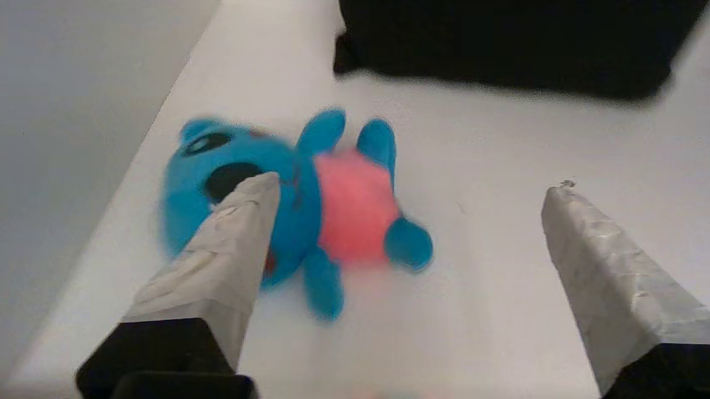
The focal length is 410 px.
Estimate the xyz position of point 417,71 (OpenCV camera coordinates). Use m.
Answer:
(0.075, -0.153, 0.491)

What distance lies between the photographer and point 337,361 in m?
0.27

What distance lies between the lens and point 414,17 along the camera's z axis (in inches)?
18.80

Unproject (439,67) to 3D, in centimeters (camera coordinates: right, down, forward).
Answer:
(10.0, -15.7, 48.6)

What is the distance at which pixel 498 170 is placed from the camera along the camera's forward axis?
0.42 m

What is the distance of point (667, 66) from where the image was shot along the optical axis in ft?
1.74

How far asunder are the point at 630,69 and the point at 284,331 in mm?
539

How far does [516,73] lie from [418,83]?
0.12 m

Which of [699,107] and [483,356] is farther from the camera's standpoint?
[699,107]

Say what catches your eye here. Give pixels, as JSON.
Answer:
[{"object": "blue toy", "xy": [297, 208]}]

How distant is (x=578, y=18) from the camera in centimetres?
49.7

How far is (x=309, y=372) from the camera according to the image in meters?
0.27

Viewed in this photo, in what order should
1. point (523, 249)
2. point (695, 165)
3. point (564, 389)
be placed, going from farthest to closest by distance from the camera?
point (695, 165)
point (523, 249)
point (564, 389)

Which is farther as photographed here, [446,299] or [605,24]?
[605,24]

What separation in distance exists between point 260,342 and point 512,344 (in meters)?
0.18

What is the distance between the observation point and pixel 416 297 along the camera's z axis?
1.016 feet

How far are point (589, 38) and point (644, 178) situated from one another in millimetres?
198

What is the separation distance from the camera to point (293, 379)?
26.2 centimetres
